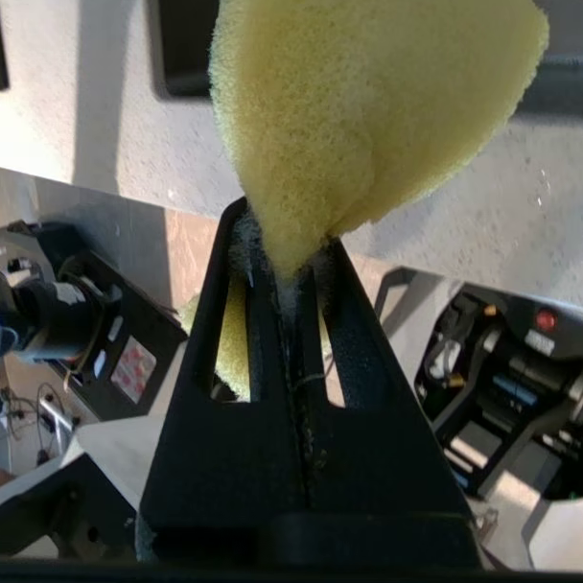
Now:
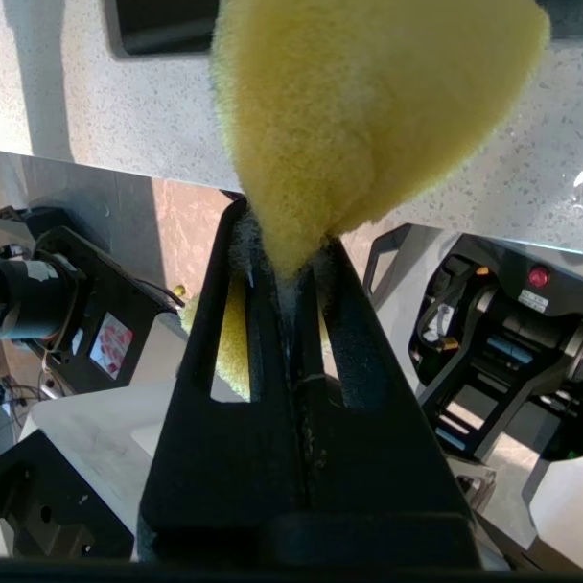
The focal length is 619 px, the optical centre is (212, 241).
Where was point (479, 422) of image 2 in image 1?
[483, 460]
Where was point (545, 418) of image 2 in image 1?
[546, 458]
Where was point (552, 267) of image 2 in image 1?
[560, 310]
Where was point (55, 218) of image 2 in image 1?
[67, 235]
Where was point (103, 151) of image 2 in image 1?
[139, 184]
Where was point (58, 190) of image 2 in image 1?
[69, 207]
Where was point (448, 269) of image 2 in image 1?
[456, 307]
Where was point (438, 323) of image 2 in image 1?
[445, 359]
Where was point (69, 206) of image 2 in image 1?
[79, 223]
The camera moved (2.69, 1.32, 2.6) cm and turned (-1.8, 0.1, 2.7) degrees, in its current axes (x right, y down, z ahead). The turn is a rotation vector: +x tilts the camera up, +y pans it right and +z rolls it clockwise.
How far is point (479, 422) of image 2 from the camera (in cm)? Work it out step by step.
Match in image 1: (483, 460)
Lens distortion: small
Without the rotation = (483, 460) rotated by (1.8, -0.1, -2.7) degrees = (488, 425)
Parallax in x = 488 - 479 = 9 px, too small to triangulate
Depth ≈ 93.8 cm
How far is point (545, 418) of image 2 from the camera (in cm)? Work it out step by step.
Match in image 1: (546, 458)
Lens distortion: small
Without the rotation = (546, 458) rotated by (1.8, -0.1, -2.7) degrees = (551, 421)
Parallax in x = 551 - 545 = 6 px, too small to triangulate
Depth ≈ 111.0 cm
